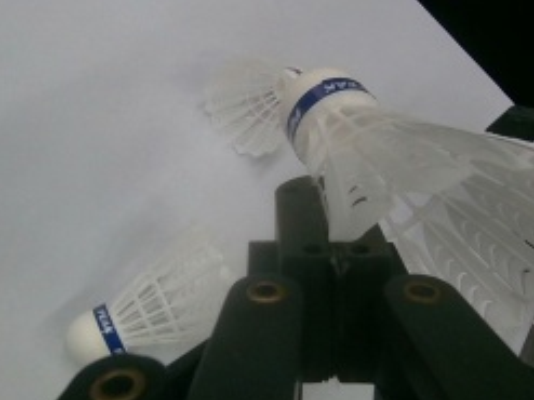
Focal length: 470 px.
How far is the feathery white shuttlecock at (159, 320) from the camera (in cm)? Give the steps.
Physical size: about 3.6 cm
Opposite edges: (129, 282), (178, 343)
Size in the image = sqrt((178 - 129)^2 + (343 - 282)^2) = 78 px
Depth = focal length * physical size / size in the image = 470 * 3.6 / 78 = 21.7 cm
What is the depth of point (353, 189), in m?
0.095
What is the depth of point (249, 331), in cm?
6.5
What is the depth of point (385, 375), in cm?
7.4
